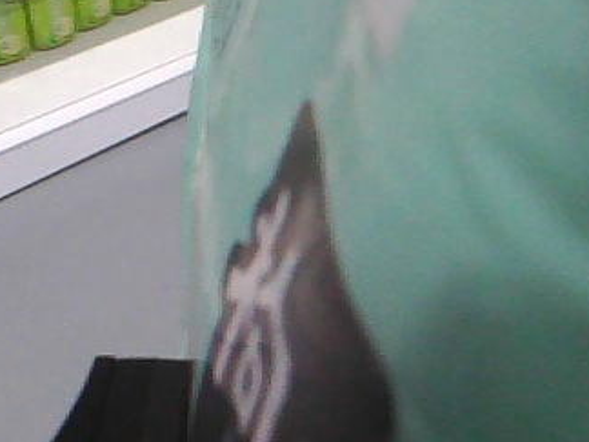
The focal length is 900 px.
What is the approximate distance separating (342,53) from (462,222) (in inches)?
1.06

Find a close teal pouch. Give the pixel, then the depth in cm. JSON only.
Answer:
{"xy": [559, 230], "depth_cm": 6.7}

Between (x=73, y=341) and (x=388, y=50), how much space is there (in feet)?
4.53

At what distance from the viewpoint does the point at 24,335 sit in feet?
4.59

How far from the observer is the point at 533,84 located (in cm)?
6.7

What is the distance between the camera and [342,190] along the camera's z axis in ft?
0.27

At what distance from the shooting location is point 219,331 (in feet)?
0.33

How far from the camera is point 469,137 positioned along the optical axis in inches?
2.77

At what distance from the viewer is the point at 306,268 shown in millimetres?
84

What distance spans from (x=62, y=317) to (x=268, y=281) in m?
1.40

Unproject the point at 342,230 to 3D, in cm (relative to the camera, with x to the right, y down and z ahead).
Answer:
(0.4, 0.1, 8.1)

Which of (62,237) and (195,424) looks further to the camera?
(62,237)

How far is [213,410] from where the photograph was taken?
0.320 feet

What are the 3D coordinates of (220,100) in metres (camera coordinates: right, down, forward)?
(-0.009, -0.015, 0.113)

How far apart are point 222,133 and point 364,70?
3.2cm

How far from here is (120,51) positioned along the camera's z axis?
1.73 metres

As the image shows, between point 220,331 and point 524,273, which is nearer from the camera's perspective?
point 524,273

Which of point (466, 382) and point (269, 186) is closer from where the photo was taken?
point (466, 382)
